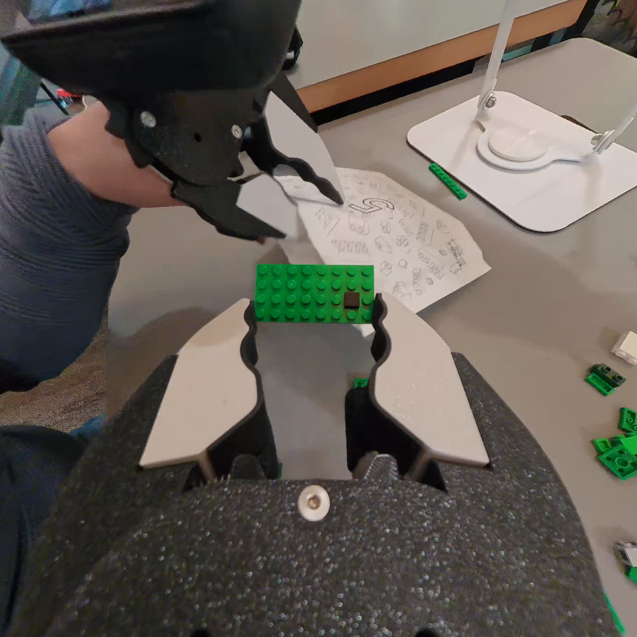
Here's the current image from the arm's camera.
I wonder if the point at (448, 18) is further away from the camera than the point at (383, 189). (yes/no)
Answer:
yes
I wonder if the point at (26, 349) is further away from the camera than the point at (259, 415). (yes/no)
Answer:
yes
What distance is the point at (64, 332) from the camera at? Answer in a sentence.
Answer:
It's about 0.207 m away.
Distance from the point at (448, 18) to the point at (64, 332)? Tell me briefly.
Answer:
Just about 0.632 m.
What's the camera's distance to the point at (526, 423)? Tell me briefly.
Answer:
Depth: 0.195 m.
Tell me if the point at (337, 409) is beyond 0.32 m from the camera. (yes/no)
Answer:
no
